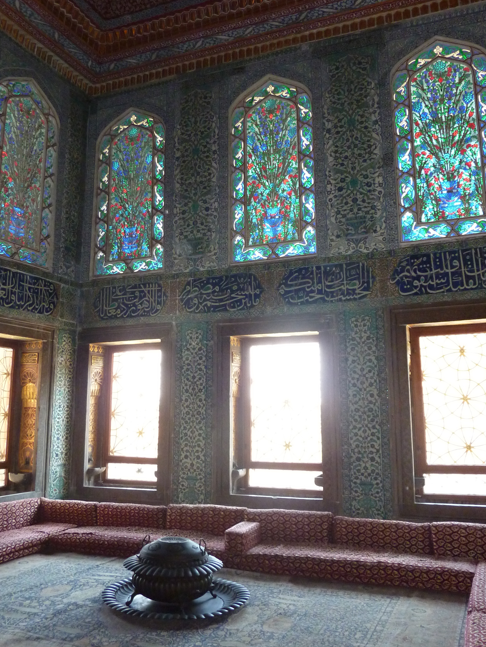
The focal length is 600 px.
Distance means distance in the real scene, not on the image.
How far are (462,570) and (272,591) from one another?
1294mm

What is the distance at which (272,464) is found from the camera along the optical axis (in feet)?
18.8

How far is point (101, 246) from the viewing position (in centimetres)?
669

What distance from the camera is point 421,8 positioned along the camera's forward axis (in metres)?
5.63

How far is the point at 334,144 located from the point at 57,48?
317 centimetres

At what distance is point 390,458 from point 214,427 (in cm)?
167

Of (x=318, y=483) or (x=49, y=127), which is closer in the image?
(x=318, y=483)

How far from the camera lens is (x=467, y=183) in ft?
17.3

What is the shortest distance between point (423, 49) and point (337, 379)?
3.26 m

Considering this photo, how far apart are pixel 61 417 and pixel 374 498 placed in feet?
10.6

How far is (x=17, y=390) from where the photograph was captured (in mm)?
6093

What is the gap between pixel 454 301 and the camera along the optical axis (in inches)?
199

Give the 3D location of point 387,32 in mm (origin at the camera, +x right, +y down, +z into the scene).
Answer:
(1420, -2867, 5803)

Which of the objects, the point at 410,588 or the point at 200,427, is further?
the point at 200,427

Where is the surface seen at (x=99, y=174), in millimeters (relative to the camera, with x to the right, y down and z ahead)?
(-1643, -1710, 6878)

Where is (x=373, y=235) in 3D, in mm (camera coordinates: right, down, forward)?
(1207, -811, 5492)

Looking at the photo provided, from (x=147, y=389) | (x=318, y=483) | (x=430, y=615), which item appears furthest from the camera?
(x=147, y=389)

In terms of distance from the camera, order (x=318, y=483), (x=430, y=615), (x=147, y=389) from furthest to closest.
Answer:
(x=147, y=389)
(x=318, y=483)
(x=430, y=615)

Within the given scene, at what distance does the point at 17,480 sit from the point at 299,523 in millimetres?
2787

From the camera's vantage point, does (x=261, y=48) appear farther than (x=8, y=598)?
Yes

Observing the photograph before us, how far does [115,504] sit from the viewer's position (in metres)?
5.71

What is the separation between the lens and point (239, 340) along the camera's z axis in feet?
19.7

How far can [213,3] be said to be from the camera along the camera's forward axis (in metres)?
6.17
